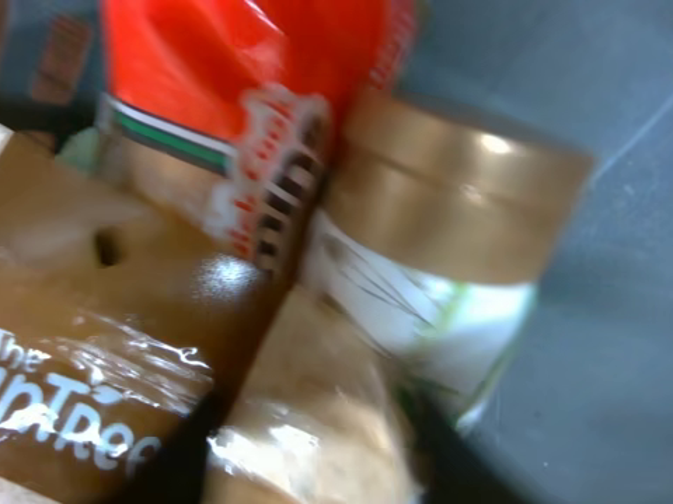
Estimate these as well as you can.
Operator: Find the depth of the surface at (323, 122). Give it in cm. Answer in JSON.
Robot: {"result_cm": 8.1}
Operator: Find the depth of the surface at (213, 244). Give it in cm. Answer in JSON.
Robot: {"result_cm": 8.2}
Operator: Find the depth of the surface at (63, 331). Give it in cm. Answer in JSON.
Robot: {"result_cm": 7.3}
